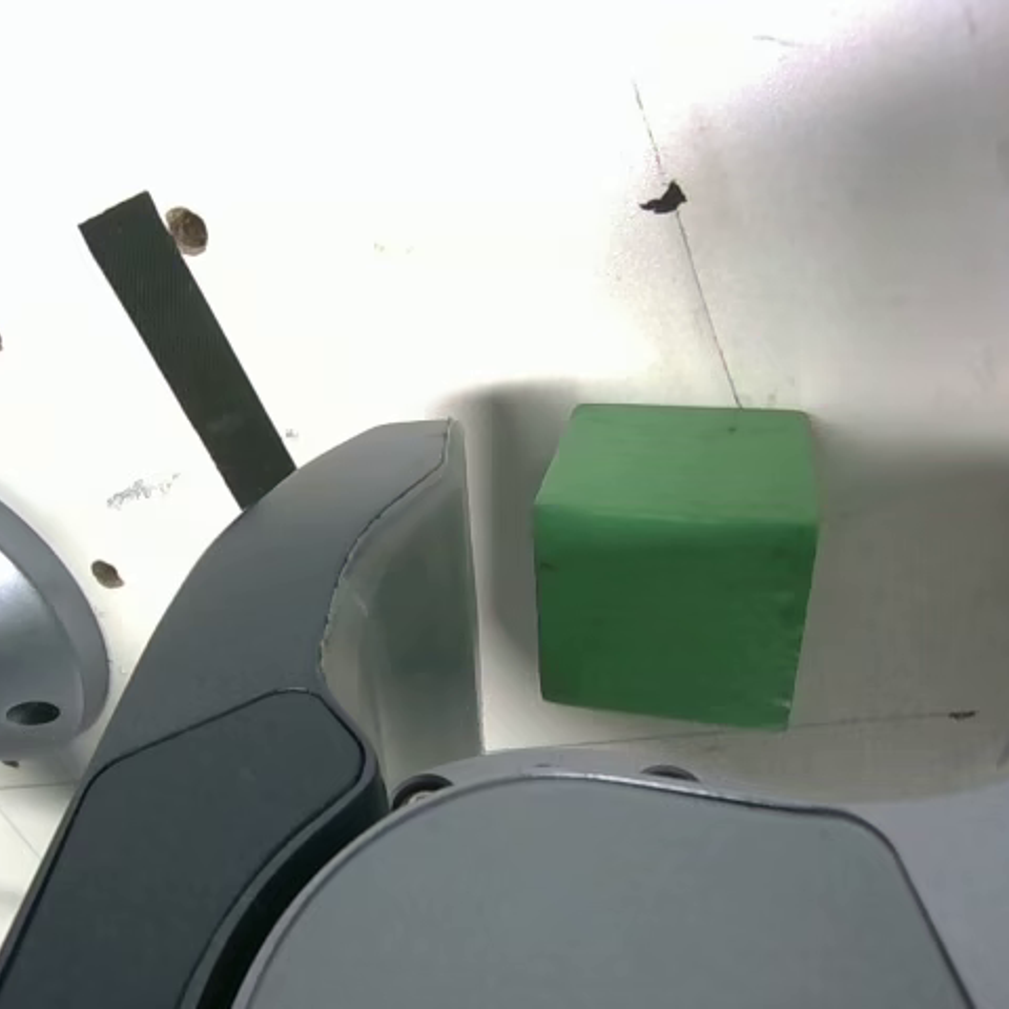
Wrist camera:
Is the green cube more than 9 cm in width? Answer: No
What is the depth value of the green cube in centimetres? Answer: 11.8
